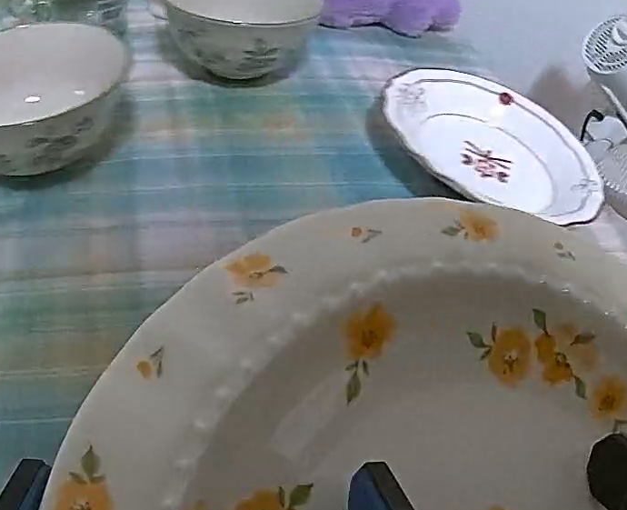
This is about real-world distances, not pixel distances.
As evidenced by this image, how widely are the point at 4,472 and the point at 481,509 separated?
0.188m

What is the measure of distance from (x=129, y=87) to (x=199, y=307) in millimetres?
337

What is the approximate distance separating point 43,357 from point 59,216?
0.313ft

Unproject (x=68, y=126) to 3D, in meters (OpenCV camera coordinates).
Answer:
(-0.124, -0.070, 0.267)

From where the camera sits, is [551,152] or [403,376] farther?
[551,152]

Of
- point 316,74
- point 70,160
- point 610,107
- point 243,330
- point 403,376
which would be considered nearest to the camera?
point 243,330

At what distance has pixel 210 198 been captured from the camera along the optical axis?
1.077ft

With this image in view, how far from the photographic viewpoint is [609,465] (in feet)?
0.417

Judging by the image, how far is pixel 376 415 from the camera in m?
0.132

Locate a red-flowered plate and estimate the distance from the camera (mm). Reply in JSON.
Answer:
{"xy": [488, 143], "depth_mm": 426}

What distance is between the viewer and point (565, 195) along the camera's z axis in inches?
15.10

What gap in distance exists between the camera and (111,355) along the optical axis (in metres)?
0.245

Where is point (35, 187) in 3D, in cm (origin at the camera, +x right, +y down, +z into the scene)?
(-16.7, -4.5, 31.0)

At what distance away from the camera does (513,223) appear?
0.152 meters

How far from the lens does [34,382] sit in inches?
8.93

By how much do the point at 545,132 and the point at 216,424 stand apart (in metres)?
0.413

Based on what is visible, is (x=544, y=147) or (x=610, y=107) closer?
(x=544, y=147)

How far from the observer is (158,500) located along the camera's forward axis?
3.51 inches
